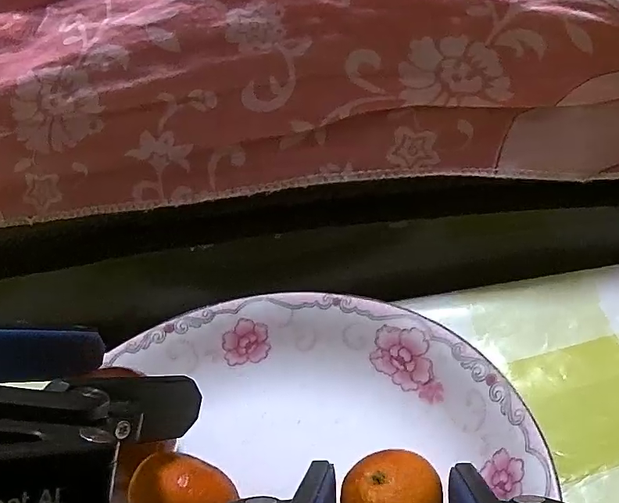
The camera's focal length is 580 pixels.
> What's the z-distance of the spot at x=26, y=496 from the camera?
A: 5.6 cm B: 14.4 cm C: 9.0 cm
C
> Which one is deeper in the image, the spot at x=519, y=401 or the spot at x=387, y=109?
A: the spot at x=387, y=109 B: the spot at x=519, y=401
A
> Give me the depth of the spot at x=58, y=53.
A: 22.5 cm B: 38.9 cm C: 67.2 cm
A
